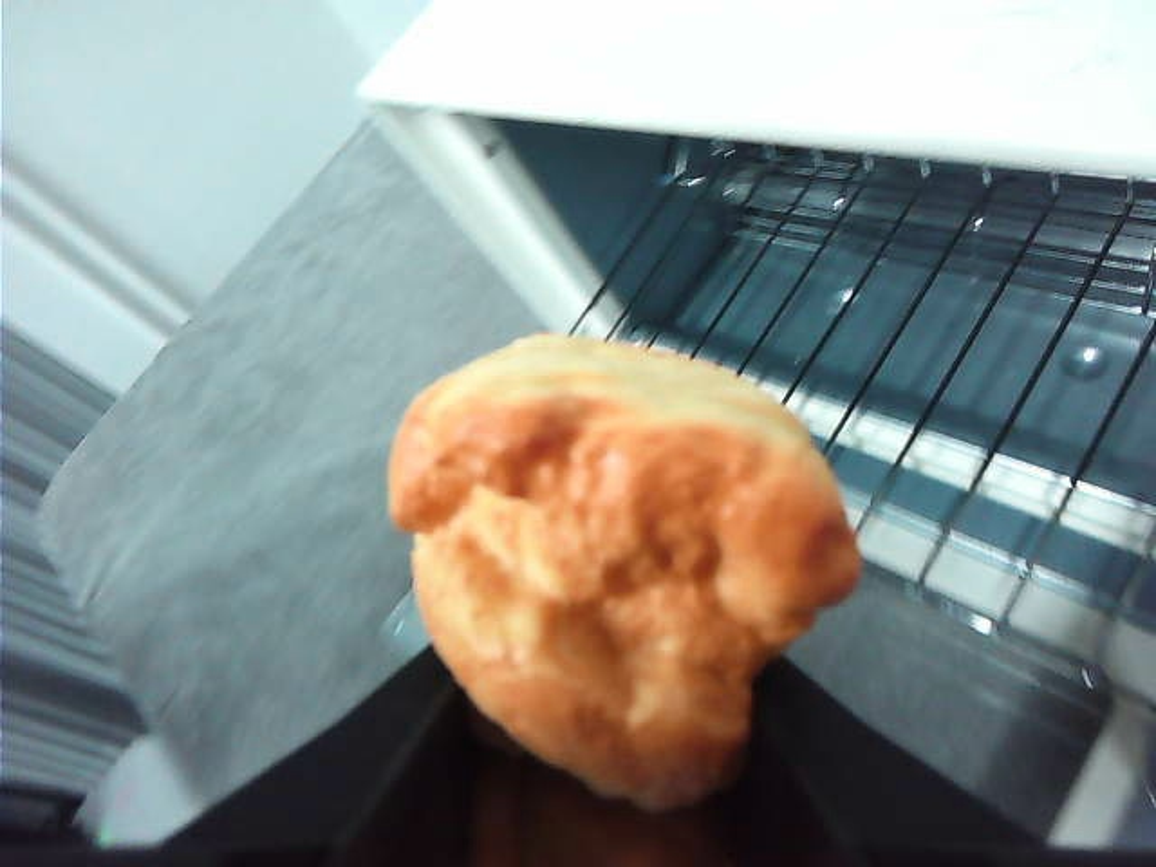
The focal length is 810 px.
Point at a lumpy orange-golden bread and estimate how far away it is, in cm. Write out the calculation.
Position in the image: (615, 560)
Endpoints: (407, 412), (774, 657)
Apparent size = √((774 - 407)² + (657 - 412)²) = 441 px
Real size ≈ 4.5 cm
Depth = focal length × real size / apparent size = 810 × 4.5 / 441 = 8.3 cm
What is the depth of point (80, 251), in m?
1.26
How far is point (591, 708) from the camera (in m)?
0.07
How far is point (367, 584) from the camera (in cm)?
44.7
